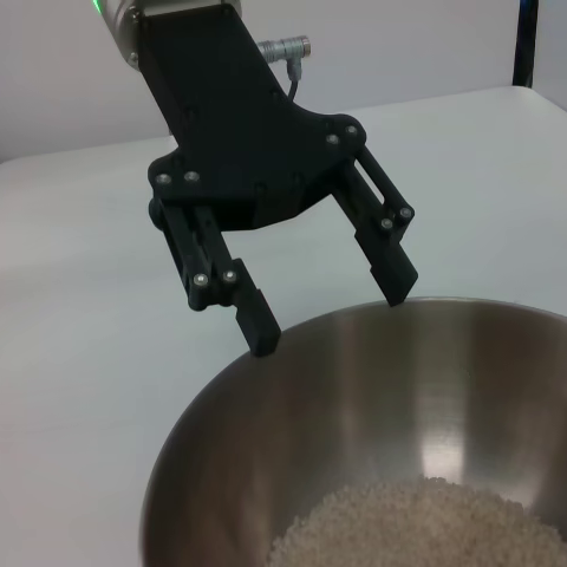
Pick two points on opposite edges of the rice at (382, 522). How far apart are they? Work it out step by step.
Actual span ≈ 11.7 cm
Edges: (293, 522), (542, 522)
Span in pixels = 542 - 293 = 249 px
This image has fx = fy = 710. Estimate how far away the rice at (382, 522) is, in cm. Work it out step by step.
Distance = focal length × actual span / span in pixels = 710 × 11.7 / 249 = 33.4 cm
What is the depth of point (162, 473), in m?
0.283
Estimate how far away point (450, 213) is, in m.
0.608
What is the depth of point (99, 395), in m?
0.443
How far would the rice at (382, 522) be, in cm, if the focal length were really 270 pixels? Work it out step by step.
Distance = focal length × actual span / span in pixels = 270 × 11.7 / 249 = 12.7 cm
